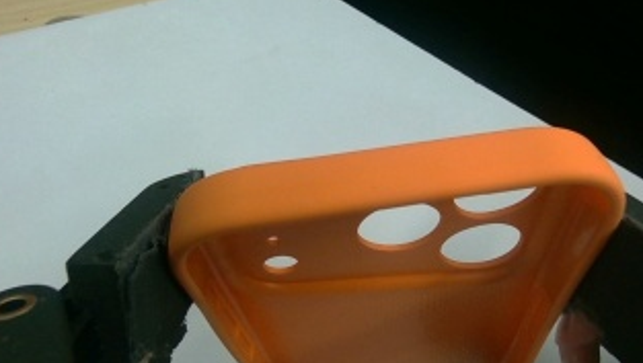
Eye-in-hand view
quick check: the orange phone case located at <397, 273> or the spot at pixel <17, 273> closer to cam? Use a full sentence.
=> Comparing the orange phone case located at <397, 273> with the spot at pixel <17, 273>, the nearer to the camera is the orange phone case located at <397, 273>.
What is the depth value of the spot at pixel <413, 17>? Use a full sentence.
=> The camera sees the spot at pixel <413, 17> at a depth of 39.9 inches.
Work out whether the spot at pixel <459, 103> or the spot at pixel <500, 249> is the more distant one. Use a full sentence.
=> Between the spot at pixel <459, 103> and the spot at pixel <500, 249>, the object deeper in the scene is the spot at pixel <459, 103>.
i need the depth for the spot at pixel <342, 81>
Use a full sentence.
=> The distance between the lens and the spot at pixel <342, 81> is 14.7 inches.
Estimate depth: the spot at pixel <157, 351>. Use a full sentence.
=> The camera's distance to the spot at pixel <157, 351> comes out to 3.1 inches.
